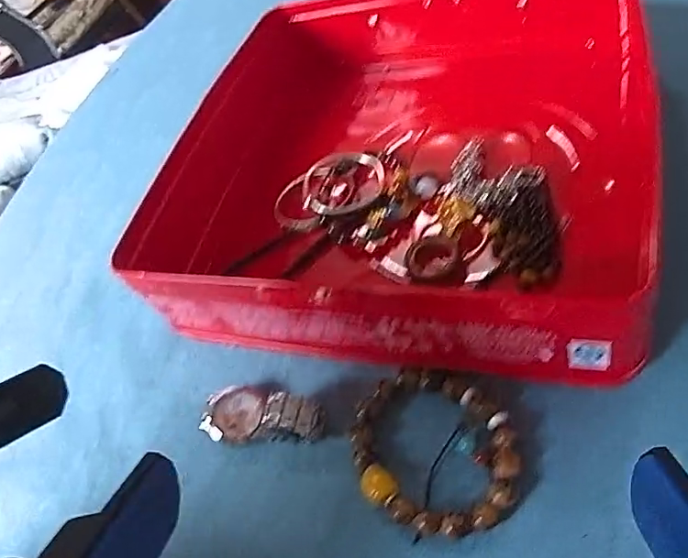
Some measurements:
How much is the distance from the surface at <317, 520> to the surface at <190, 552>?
around 6.3cm
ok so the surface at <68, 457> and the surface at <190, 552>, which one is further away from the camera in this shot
the surface at <68, 457>
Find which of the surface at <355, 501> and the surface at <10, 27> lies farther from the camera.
the surface at <10, 27>
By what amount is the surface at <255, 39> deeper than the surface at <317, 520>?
around 12.5cm
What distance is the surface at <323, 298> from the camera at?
around 20.2cm
